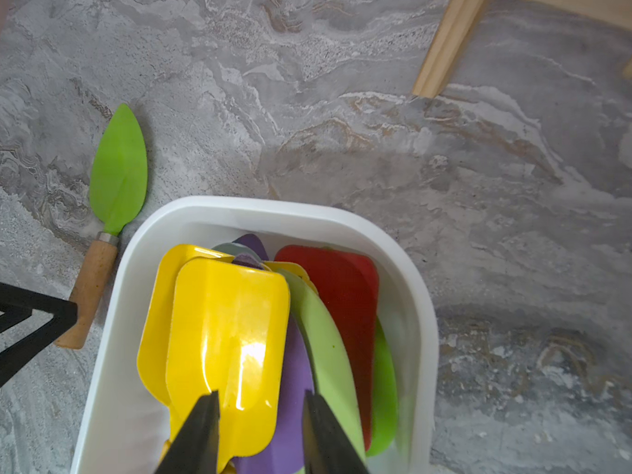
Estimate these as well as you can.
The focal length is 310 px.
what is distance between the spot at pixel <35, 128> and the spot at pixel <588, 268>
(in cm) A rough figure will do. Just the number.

50

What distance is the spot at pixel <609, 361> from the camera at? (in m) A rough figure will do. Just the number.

0.16

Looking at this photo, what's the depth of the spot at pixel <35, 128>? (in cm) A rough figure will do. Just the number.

31

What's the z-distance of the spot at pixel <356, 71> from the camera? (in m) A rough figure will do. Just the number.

0.22

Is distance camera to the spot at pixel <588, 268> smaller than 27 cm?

Yes.

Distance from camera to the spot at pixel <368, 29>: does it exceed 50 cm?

No.

